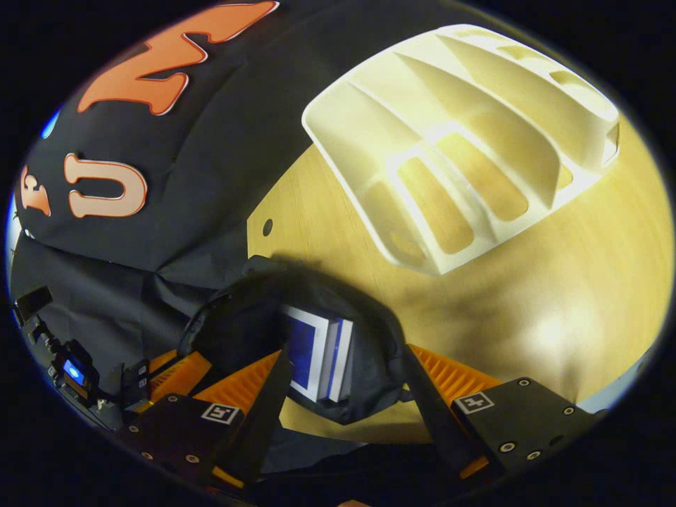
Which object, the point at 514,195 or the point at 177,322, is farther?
the point at 177,322

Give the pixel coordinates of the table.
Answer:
(560,296)

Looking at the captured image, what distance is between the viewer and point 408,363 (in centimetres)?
12.4

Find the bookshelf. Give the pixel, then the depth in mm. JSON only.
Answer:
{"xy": [468, 141], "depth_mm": 248}

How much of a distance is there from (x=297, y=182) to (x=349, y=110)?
0.346m

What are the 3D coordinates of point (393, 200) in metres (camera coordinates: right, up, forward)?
(0.082, 0.089, 0.317)

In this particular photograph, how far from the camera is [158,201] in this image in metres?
0.476

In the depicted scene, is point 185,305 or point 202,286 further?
point 202,286

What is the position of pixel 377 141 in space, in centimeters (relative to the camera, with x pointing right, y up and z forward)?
(5.9, 19.1, 29.8)

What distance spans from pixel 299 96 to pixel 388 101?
0.871 feet

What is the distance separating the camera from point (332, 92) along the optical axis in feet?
0.684

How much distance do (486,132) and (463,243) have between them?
7.88 inches

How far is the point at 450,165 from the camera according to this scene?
268 mm

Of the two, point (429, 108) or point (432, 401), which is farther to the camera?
point (429, 108)

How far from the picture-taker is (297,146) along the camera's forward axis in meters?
0.540

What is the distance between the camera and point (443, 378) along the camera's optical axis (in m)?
0.092

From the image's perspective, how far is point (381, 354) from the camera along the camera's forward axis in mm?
248

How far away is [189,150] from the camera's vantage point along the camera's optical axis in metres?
0.390

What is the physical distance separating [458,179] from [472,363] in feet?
0.885
